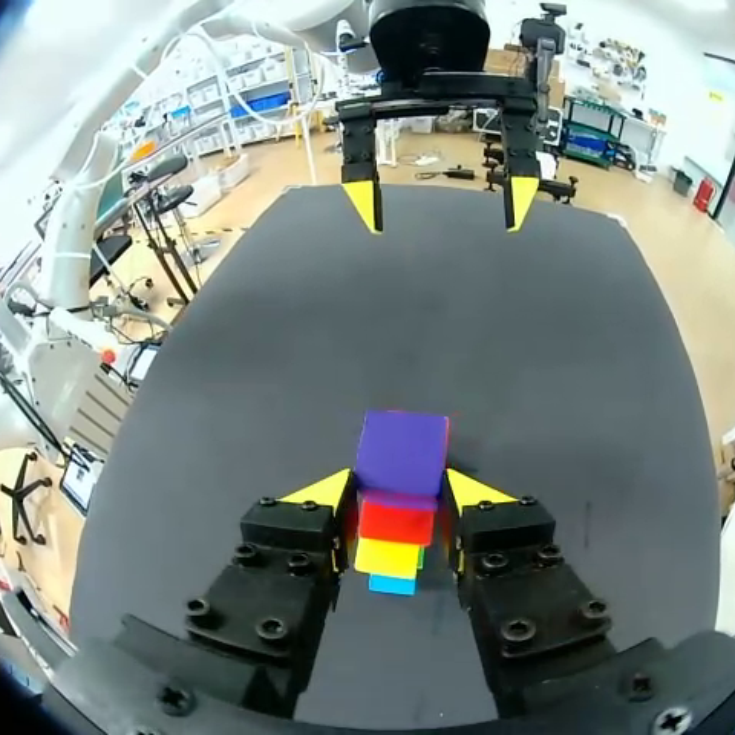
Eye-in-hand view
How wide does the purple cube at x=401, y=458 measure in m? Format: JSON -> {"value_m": 0.03}
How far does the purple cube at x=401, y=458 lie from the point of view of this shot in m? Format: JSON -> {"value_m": 0.11}
